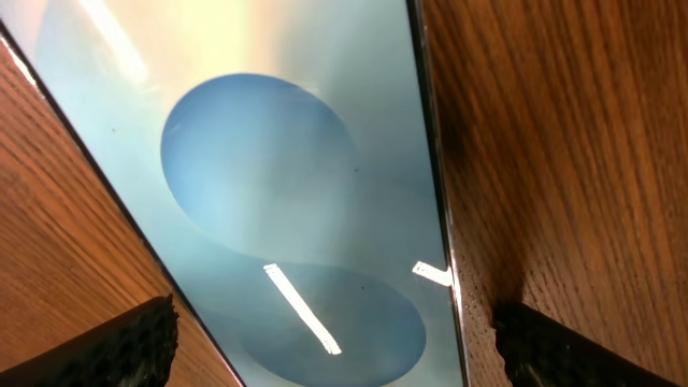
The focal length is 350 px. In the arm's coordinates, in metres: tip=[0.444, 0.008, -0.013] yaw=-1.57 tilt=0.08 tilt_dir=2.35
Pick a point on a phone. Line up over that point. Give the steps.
Phone: pixel (242, 106)
Spot straight below the gripper: (342, 306)
Gap right in the picture ≈ -0.021 m
Gap up in the picture ≈ 0.056 m
Picture right, in the arm's axes = (cos(yaw), sin(yaw)) = (cos(-1.57), sin(-1.57)) = (0.001, -1.000)
Picture up, in the arm's axes = (-sin(yaw), cos(yaw)) = (1.000, 0.001)
Move = gap right × picture right + gap up × picture up = -0.021 × (0.001, -1.000) + 0.056 × (1.000, 0.001) = (0.056, 0.021) m
Target = tip + move = (0.444, 0.008) + (0.056, 0.021) = (0.500, 0.029) m
Length of the move = √(0.056² + 0.021²) = 0.060 m
Lined up already (within 0.02 m)? 0.060 ≥ 0.02, so no
